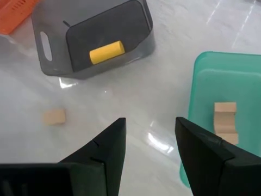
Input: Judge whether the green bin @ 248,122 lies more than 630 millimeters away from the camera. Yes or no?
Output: No
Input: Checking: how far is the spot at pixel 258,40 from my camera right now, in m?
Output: 0.276 meters
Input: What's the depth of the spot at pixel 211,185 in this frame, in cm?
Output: 6.5 centimeters
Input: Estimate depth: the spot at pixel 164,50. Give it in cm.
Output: 32.2 centimeters
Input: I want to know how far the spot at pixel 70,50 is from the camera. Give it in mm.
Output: 378 millimeters
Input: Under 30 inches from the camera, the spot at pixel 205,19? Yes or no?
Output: Yes
